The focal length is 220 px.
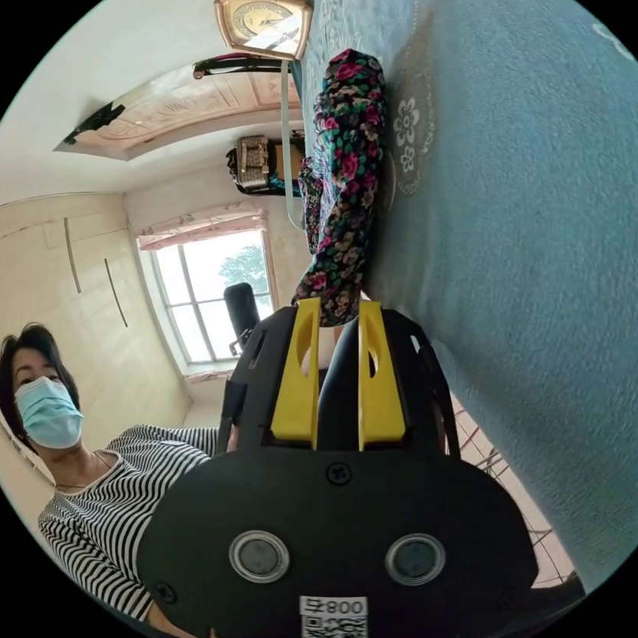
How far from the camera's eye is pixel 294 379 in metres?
0.08

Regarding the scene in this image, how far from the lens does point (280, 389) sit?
0.07 metres

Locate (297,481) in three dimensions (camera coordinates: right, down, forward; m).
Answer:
(-0.006, 0.039, 0.045)

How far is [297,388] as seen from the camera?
0.07 metres

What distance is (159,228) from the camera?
252.1 cm

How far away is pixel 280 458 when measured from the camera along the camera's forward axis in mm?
49

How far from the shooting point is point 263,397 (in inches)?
2.80

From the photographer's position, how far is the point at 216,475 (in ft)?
0.15

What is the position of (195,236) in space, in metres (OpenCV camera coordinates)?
(-1.757, -1.124, 2.680)

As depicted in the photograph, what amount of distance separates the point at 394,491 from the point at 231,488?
0.04 metres

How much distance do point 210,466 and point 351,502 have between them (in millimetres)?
37

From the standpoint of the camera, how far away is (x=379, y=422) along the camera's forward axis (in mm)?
63

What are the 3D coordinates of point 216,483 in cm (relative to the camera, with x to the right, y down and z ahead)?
(-2.7, 4.2, 4.4)

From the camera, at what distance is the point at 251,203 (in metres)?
2.49

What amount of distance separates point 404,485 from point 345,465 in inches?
0.62
